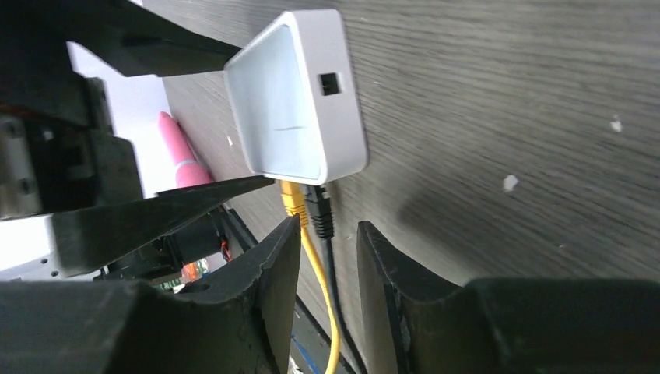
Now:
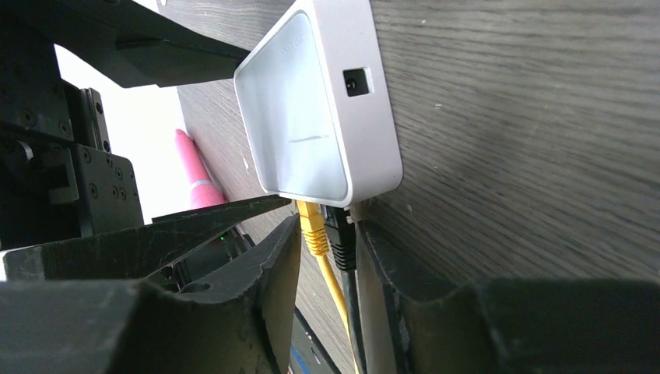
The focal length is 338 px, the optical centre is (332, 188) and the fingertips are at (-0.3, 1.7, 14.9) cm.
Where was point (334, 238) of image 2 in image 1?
[313, 211]
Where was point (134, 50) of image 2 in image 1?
[138, 47]
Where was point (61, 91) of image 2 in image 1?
[75, 82]
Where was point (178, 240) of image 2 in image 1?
[178, 211]
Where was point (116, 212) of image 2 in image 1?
[122, 186]
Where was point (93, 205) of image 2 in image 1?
[104, 180]
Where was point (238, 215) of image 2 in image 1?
[229, 192]
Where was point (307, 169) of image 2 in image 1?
[289, 154]
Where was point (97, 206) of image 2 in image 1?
[107, 181]
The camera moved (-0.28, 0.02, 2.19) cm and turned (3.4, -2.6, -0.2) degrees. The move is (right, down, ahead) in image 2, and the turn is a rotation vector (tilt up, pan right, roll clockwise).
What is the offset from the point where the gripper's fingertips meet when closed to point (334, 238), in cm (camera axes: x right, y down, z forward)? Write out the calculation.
In image 1: (313, 211)
Lens distortion: small
Corrected for the turn = (313, 211) rotated by (-3.4, 2.6, 0.2) degrees = (328, 231)
Disparity in y = 231 - 238 = -7 px, too small to triangulate
Depth: about 14.9 cm
Right of the camera = (x - centre x) * depth / focal length = (334 - 332) * 14.9 / 338 = 0.1 cm
Down from the camera = (y - centre y) * depth / focal length = (238 - 188) * 14.9 / 338 = 2.2 cm
From the fingertips = (right, down, depth) - fingertips = (0.1, 2.2, 14.9) - (-0.3, 1.7, 14.9) = (0.4, 0.5, 0.0) cm
Between the fingers? yes
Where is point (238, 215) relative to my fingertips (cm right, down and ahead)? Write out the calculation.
In image 1: (229, 192)
Lens distortion: small
Corrected for the turn = (229, 192) rotated by (-3.4, 2.6, 0.2) degrees = (245, 212)
Disparity in x = 245 - 238 = 7 px, too small to triangulate
Depth: about 15.8 cm
Right of the camera = (x - centre x) * depth / focal length = (238 - 332) * 15.8 / 338 = -4.4 cm
Down from the camera = (y - centre y) * depth / focal length = (215 - 188) * 15.8 / 338 = 1.3 cm
From the fingertips = (right, down, depth) - fingertips = (-4.4, 1.3, 15.8) - (-0.3, 1.7, 14.9) = (-4.1, -0.4, 0.9) cm
Between the fingers? maybe
